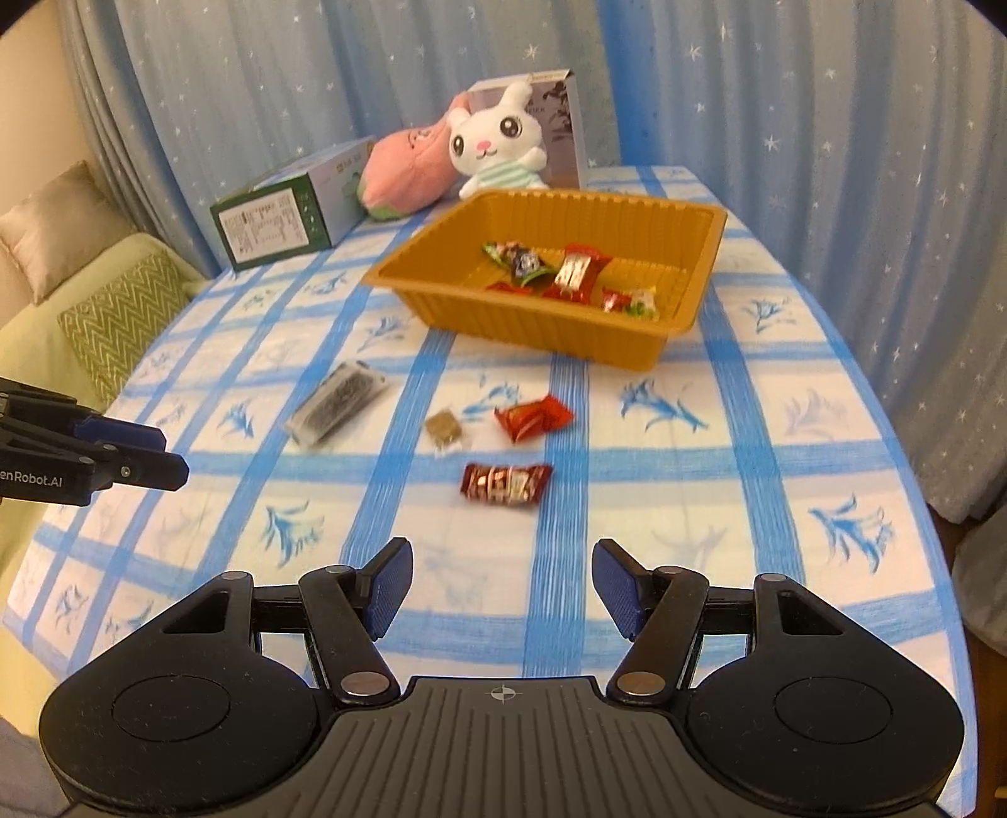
Judged by actual dimensions rather than image size, the smaller of the red twisted-foil candy at <488, 484> and the orange ribbed plastic tray at <659, 242> is the red twisted-foil candy.
For the green box at <302, 208> versus the red twisted-foil candy at <488, 484> in the camera frame, the vertical direction is up.
From the camera's view, relative to the red twisted-foil candy at <488, 484>, the green box at <302, 208> is on the left.
direction to move the orange ribbed plastic tray at <659, 242> to reach the green box at <302, 208>, left or right: left
the depth move for the green box at <302, 208> to reach the red twisted-foil candy at <488, 484>, relative to the camera, is closer
Looking at the image, the orange ribbed plastic tray at <659, 242> is positioned relative to the red twisted-foil candy at <488, 484> in this vertical direction: up.
